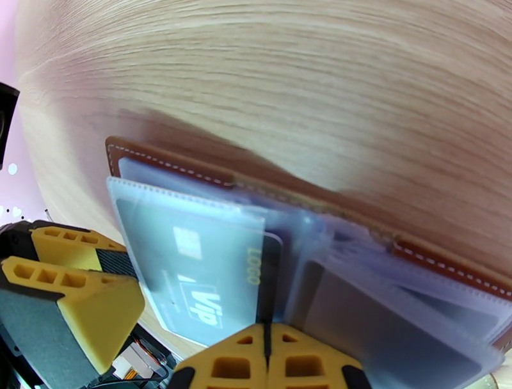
If the gripper drifted off the dark card seen at 272,268 and ended up over the grey card seen at 192,274, which way did it drift, right or left?
left
Suppose the grey card seen at 192,274 gets carried past the dark card seen at 272,268 to its far side. Would it go right or left across the image?
right
